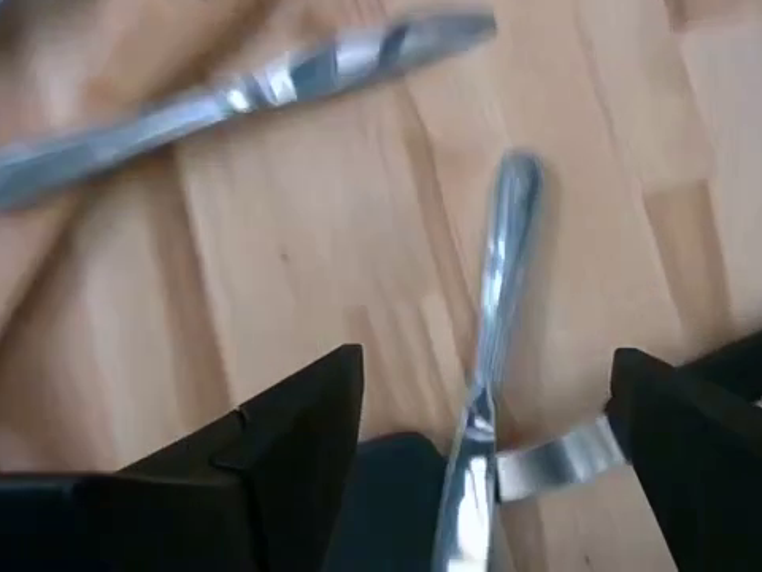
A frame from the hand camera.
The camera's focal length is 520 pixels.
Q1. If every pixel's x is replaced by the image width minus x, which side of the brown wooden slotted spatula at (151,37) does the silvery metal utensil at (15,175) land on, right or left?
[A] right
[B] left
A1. [A] right

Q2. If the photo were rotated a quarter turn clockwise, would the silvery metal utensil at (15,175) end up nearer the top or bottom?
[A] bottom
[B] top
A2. [B] top

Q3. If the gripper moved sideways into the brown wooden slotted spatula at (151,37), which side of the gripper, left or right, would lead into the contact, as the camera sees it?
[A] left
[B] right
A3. [A] left

